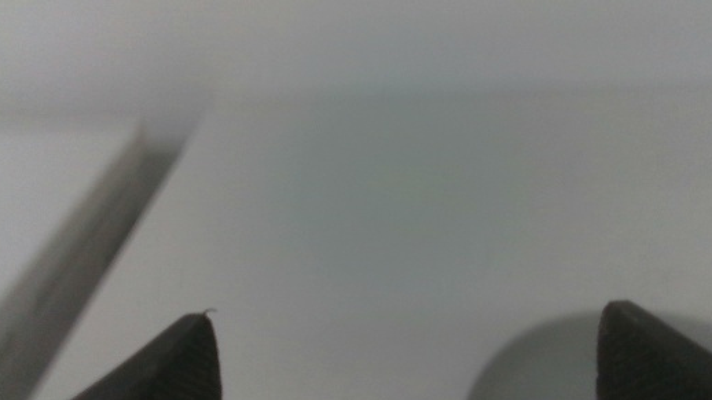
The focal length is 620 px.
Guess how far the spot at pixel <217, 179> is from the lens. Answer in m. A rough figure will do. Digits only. 0.54
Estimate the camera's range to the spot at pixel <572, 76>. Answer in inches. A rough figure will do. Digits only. 24
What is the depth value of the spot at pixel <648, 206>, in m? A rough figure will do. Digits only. 0.45
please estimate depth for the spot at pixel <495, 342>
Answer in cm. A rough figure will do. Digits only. 36
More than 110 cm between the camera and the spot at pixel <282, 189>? no
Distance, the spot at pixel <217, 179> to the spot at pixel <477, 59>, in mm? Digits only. 273
